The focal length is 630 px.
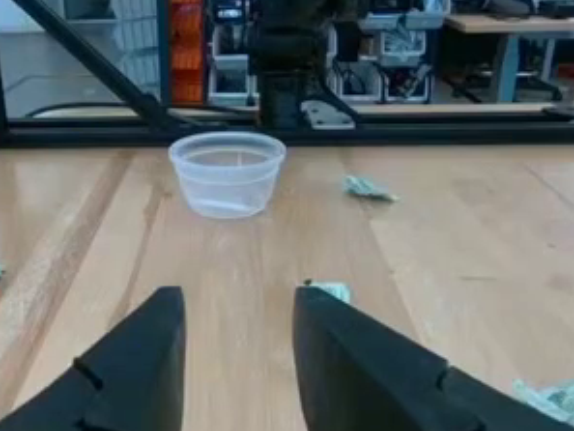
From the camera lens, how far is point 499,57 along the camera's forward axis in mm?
2371

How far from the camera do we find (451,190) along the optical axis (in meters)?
0.640

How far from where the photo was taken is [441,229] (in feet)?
1.834

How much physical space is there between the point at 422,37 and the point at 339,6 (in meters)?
1.724

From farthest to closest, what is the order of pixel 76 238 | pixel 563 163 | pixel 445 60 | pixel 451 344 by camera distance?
pixel 445 60 → pixel 563 163 → pixel 76 238 → pixel 451 344

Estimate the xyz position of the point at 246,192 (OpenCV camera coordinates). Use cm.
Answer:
(-3.7, -2.0, 54.6)

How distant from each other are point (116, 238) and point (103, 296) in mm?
92

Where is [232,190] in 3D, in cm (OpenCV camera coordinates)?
(-4.8, -2.2, 54.0)

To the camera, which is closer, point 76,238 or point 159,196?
point 76,238

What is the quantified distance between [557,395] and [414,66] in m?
1.998

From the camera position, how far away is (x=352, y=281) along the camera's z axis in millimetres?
469

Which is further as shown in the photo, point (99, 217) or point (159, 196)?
point (159, 196)

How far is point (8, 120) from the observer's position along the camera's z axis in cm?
72.7

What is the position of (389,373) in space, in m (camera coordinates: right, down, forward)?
(0.011, 0.018, 0.076)

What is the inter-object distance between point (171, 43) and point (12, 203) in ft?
7.215

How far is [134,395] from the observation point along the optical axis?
6.6 centimetres

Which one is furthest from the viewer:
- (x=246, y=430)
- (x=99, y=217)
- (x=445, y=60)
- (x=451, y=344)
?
(x=445, y=60)

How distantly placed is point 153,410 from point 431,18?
2212 millimetres

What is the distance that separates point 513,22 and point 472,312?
1.932 m

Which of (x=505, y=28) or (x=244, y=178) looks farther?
(x=505, y=28)

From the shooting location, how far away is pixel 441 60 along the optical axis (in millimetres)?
2420

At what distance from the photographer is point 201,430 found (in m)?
0.321

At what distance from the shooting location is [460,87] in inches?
95.10
